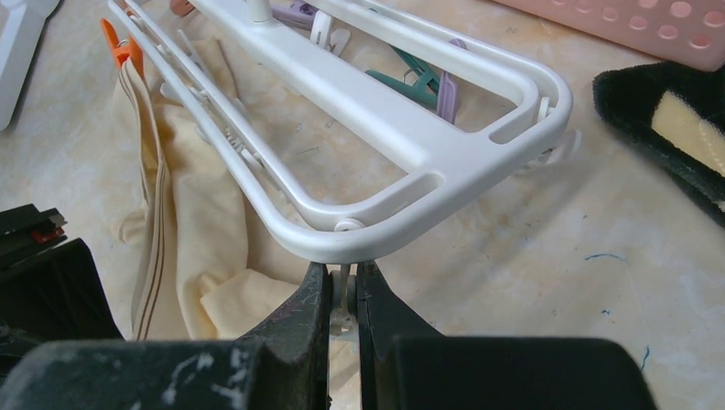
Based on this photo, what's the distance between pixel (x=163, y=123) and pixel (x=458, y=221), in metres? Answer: 0.227
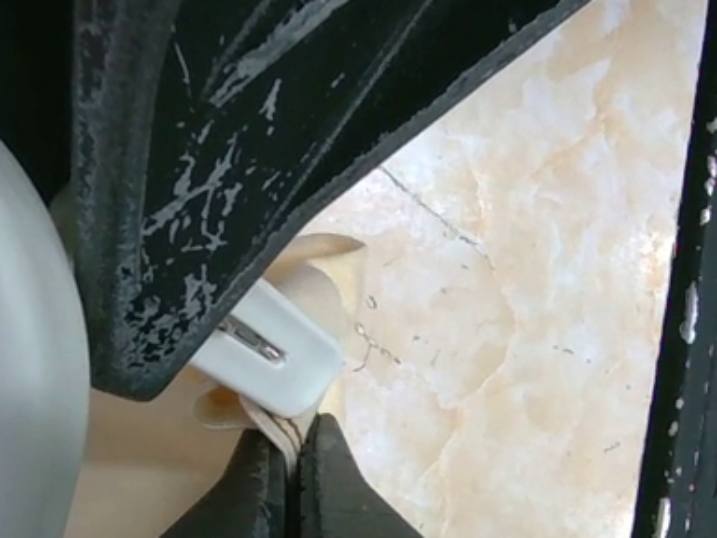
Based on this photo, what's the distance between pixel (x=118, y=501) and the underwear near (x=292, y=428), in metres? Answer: 0.073
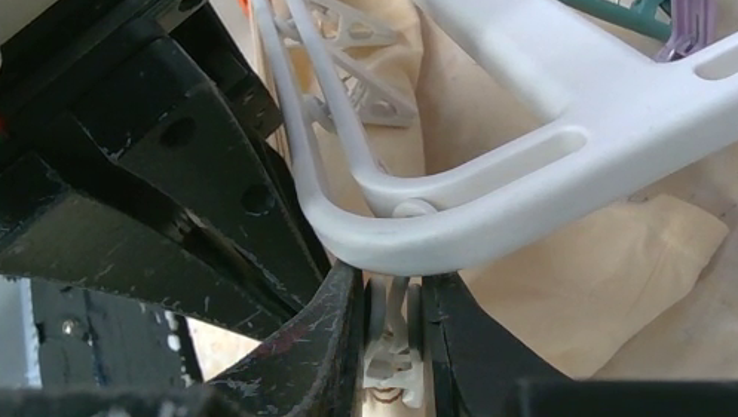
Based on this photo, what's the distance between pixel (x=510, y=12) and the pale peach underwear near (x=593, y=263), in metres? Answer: 0.094
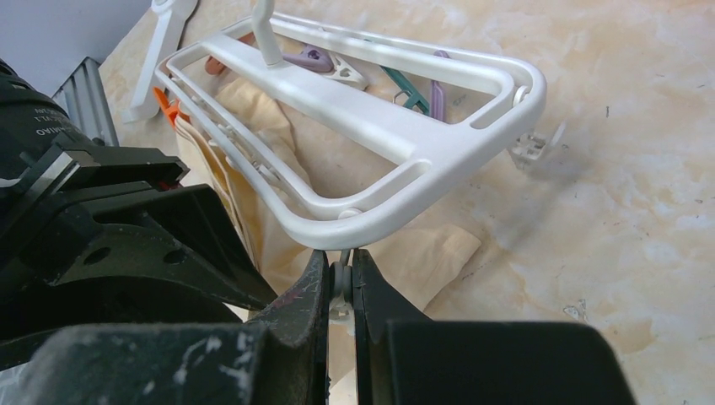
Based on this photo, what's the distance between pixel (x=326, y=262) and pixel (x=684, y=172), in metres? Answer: 0.196
